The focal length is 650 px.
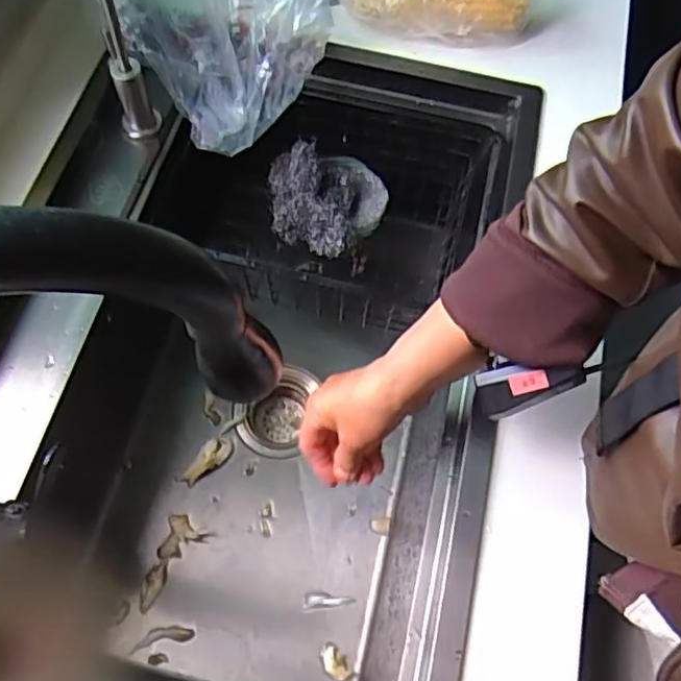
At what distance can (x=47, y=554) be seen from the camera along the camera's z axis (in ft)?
2.116

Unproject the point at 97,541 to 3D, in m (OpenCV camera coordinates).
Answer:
(-0.251, 0.207, 0.674)

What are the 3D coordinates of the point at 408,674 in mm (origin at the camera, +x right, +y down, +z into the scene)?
(49, 242, 477)

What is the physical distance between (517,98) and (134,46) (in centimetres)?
38.5

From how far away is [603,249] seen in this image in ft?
1.216

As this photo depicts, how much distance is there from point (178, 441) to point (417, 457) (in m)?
0.268

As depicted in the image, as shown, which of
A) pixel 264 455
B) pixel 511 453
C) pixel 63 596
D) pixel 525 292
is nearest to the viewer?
pixel 525 292

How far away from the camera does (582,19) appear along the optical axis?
731 mm

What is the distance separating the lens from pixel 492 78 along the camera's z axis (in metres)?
0.679

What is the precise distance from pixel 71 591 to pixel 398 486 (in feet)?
1.137

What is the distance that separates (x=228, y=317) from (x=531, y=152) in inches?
18.52

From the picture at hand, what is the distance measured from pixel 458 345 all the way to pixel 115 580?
1.483 ft

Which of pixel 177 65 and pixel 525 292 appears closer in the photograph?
pixel 525 292

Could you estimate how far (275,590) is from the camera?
678mm

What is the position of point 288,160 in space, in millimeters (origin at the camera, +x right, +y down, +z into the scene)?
(-57, -198, 714)

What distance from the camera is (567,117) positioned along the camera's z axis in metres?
0.710

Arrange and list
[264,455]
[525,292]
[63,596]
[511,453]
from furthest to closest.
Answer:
1. [264,455]
2. [63,596]
3. [511,453]
4. [525,292]

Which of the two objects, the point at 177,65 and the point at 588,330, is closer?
the point at 588,330

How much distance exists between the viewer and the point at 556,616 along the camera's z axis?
478 mm

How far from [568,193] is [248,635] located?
1.720 feet

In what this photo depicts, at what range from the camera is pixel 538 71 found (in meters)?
0.678

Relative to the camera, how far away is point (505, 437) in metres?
0.515
